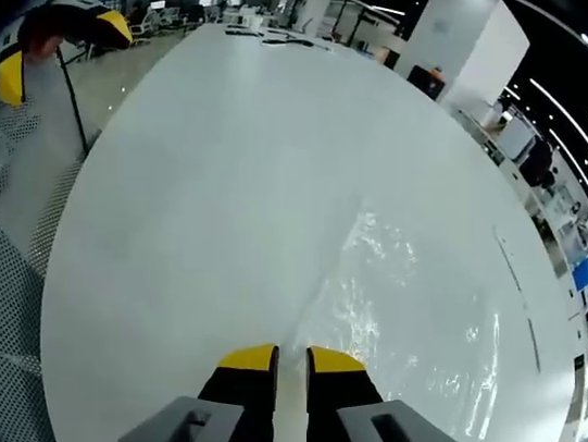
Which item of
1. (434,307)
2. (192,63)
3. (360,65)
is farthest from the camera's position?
(360,65)

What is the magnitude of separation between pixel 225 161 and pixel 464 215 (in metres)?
0.337

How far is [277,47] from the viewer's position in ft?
1.966

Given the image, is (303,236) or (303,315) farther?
(303,236)

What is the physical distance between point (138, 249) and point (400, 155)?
346mm

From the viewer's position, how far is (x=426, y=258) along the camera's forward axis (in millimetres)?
198

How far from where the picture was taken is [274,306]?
0.134 meters

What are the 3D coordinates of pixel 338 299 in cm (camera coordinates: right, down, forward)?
(3.1, 5.4, 14.8)

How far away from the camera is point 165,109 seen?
9.05 inches

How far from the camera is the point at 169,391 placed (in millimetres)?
84

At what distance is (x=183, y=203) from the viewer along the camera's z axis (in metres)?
0.159

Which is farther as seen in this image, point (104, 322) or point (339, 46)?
point (339, 46)

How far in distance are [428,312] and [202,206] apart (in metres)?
0.205

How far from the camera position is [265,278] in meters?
0.143

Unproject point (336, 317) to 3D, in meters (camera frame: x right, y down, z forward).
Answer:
(0.028, 0.063, 0.140)

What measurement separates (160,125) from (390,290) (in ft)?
0.920

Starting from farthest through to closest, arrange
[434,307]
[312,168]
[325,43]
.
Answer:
[325,43]
[312,168]
[434,307]

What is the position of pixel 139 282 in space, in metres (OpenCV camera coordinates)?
(-0.096, 0.037, 0.115)

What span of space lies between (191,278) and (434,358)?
0.194 metres

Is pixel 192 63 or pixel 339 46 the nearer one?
pixel 192 63

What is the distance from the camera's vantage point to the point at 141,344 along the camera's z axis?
9.5cm

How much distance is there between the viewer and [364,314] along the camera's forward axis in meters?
0.147

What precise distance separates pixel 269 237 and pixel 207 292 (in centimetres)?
5.8
